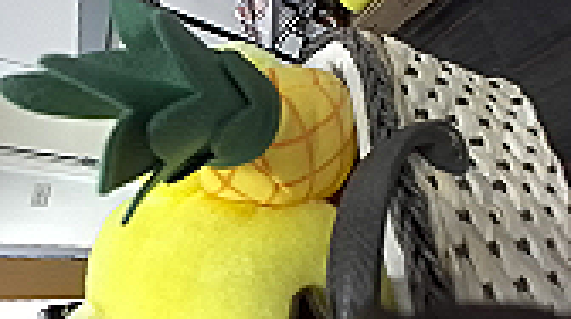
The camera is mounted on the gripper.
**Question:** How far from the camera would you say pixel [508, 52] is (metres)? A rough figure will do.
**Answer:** 0.88 metres

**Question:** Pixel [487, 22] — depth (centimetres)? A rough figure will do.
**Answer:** 95 centimetres

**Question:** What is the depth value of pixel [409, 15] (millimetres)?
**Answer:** 1175 millimetres

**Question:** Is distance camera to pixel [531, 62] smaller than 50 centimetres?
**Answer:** no

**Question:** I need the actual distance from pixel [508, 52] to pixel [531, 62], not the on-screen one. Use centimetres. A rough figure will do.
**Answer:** 8 centimetres

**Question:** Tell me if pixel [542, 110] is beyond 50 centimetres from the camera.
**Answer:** yes

